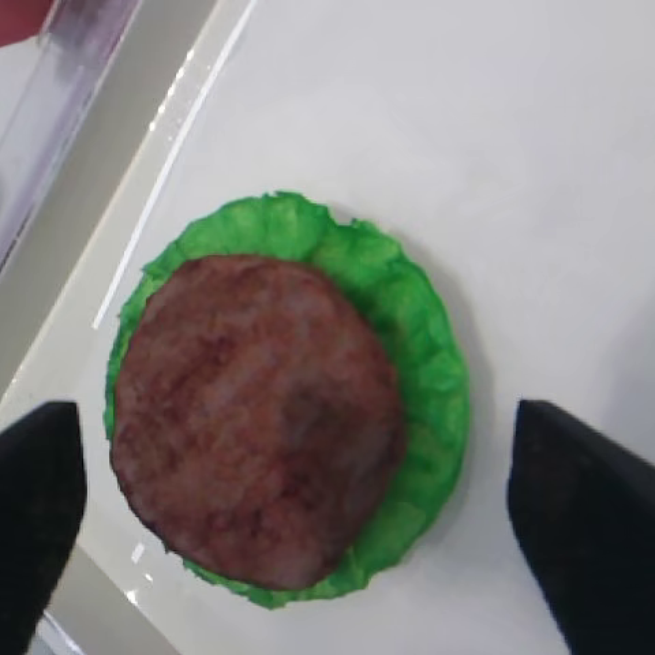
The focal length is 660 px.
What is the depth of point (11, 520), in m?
0.095
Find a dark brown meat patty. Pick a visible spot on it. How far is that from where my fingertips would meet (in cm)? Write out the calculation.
Where the fingertips would meet: at (296, 443), depth ≈ 12.2 cm
Dark brown meat patty: at (259, 442), depth ≈ 17.0 cm
Forward = object depth - fingertip depth = 17.0 - 12.2 = 4.8 cm
Right of the fingertips ≈ -0.9 cm
Down from the fingertips ≈ 1.0 cm
Total distance = √(forward² + right² + down²) = √(4.8² + (-0.9)² + 1.0²) = 5.0 cm
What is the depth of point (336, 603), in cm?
21.8
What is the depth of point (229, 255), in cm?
19.4
